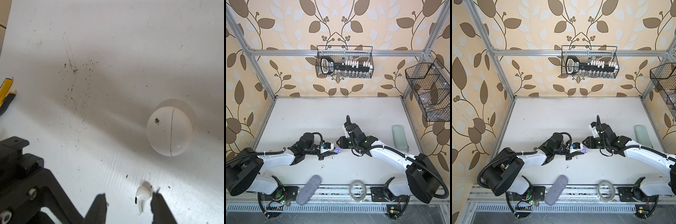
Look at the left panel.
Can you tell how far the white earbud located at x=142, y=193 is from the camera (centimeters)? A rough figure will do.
around 21 centimeters

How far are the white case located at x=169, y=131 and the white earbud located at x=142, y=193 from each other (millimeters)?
around 79 millimeters

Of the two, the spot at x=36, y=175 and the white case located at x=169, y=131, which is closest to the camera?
the spot at x=36, y=175

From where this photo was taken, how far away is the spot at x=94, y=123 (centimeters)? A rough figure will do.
around 28 centimeters

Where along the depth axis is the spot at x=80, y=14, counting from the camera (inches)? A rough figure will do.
around 12 inches

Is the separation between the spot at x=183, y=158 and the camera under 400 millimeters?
yes

